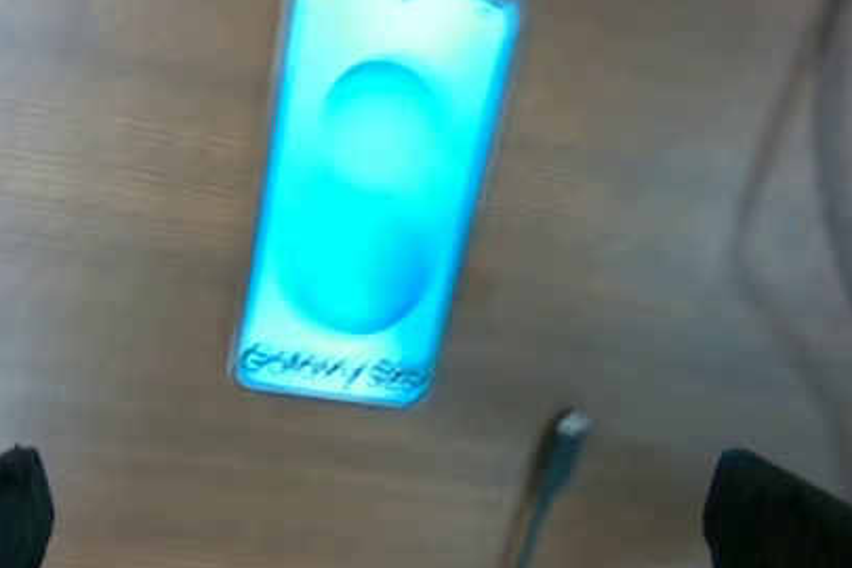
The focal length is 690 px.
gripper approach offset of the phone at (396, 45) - 152 mm
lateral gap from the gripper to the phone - right by 4 mm
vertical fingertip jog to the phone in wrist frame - up by 34 mm
